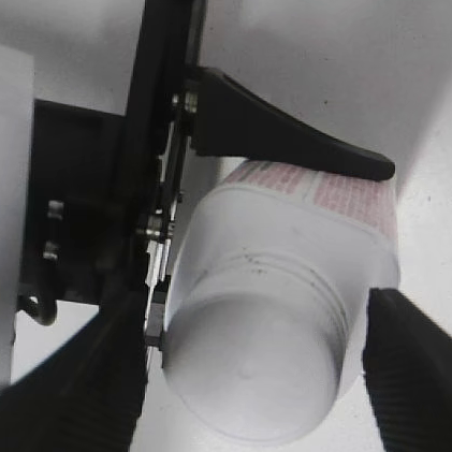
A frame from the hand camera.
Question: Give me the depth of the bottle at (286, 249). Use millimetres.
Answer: 126 millimetres

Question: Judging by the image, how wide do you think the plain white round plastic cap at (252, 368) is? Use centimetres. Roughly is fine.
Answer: 4 centimetres

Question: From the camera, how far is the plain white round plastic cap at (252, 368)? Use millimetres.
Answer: 113 millimetres

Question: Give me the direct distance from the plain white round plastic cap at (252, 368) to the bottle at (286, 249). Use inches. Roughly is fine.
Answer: 1 inch

